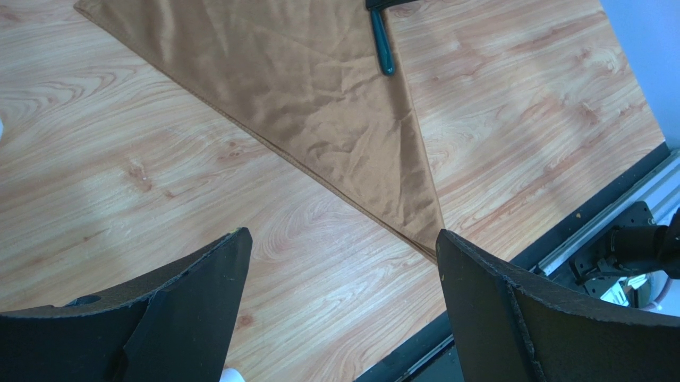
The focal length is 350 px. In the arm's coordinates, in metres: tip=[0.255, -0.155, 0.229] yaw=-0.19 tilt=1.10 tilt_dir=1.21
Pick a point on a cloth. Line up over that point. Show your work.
Cloth: pixel (272, 59)
Spot straight below the gripper: (275, 251)
Gap right in the picture ≈ -0.014 m
Gap up in the picture ≈ 0.210 m
Picture right, in the arm's axes = (cos(yaw), sin(yaw)) = (cos(-0.19), sin(-0.19)) = (0.982, -0.189)
Picture up, in the arm's axes = (-sin(yaw), cos(yaw)) = (0.189, 0.982)
Move = gap right · picture right + gap up · picture up = -0.014 · (0.982, -0.189) + 0.210 · (0.189, 0.982) = (0.026, 0.209) m
Goal = tip + move = (0.255, -0.155) + (0.026, 0.209) = (0.281, 0.054) m
Distance to move = √(0.026² + 0.209²) = 0.211 m
Lined up to begin with (within 0.02 m)? 0.211 ≥ 0.02, so no
